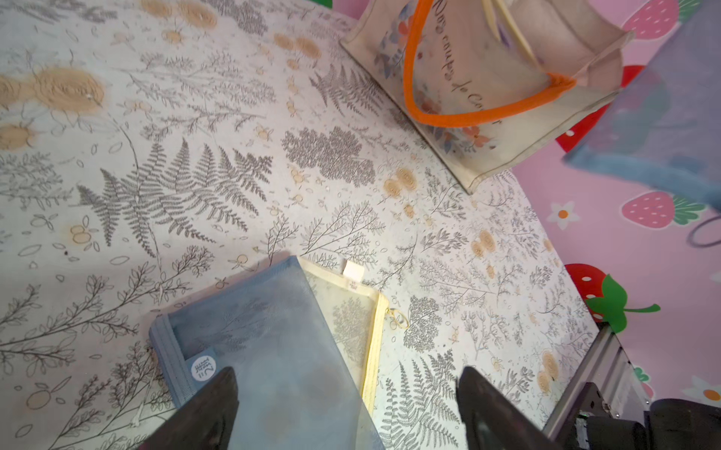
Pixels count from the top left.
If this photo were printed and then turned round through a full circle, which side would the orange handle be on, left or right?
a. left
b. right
b. right

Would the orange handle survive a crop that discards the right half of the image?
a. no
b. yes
a. no

